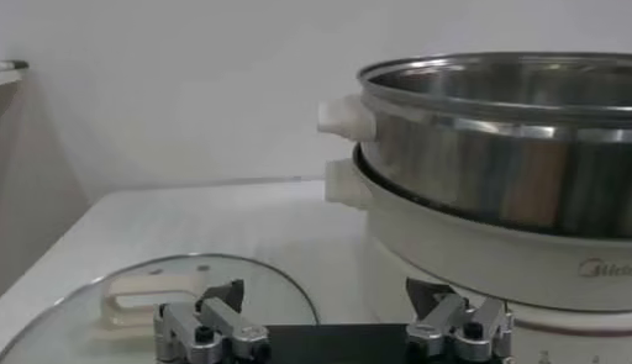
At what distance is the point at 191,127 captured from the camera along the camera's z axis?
0.680m

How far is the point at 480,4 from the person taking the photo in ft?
2.085

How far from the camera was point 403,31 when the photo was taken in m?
0.646

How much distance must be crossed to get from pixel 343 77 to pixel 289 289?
37.5 cm

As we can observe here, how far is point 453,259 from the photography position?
0.902 ft

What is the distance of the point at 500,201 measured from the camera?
0.800 ft

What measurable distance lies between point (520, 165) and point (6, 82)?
0.687 meters

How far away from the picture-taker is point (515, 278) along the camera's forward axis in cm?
25.6

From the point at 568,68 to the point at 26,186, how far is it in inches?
32.58

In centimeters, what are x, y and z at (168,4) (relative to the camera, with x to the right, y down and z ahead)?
(-22.2, -26.7, 60.9)

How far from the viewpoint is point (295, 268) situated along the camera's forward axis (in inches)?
18.52

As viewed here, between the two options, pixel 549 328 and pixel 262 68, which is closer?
pixel 549 328

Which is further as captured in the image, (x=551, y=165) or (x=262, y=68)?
(x=262, y=68)

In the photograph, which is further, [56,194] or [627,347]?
[56,194]

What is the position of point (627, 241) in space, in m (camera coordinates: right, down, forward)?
(0.170, 0.033, 0.227)

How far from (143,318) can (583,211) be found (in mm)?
337

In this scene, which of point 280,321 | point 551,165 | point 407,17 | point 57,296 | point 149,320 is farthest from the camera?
point 407,17

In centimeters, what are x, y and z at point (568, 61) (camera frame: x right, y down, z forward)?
(26.3, -12.6, 43.6)

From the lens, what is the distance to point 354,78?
2.192 ft

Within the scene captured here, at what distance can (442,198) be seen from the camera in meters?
0.266

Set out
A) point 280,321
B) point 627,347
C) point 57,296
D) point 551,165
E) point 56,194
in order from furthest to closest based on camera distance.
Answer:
point 56,194
point 57,296
point 280,321
point 627,347
point 551,165

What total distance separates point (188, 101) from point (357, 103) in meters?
0.414

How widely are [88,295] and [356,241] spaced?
0.320 m
